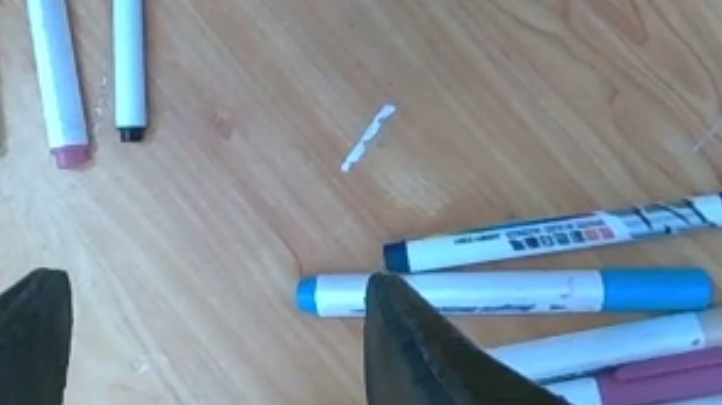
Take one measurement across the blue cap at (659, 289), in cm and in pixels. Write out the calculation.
Physical size ~ 3.1 cm
Opposite edges: (602, 289), (713, 289)
Size in the image = 713 - 602 = 111 px
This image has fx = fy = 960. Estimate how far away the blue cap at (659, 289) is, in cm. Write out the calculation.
Depth = focal length * physical size / size in the image = 960 * 3.1 / 111 = 26.8 cm
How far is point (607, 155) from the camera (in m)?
0.29
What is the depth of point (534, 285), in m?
0.29
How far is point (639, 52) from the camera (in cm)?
29.0
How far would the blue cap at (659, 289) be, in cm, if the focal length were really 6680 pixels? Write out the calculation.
Depth = focal length * physical size / size in the image = 6680 * 3.1 / 111 = 186.6 cm
